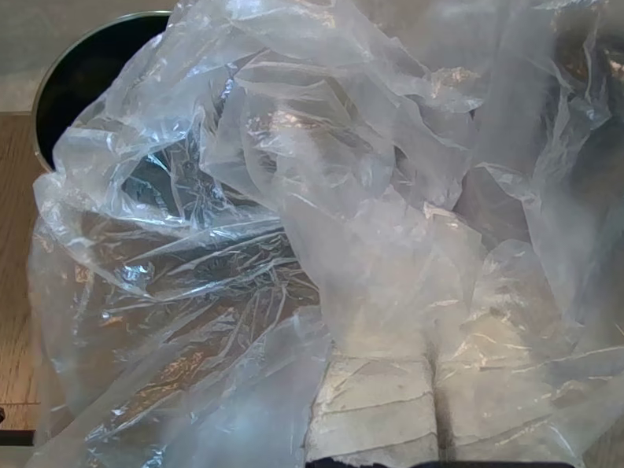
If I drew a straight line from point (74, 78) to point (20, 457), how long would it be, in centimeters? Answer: 34.0 cm
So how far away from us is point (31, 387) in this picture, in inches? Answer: 28.4 in
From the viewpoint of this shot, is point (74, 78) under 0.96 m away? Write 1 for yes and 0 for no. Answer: 1
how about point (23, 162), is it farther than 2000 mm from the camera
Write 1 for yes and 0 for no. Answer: 0
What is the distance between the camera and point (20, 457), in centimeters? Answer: 43.7 cm
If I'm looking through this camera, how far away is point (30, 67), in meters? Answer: 0.916 m
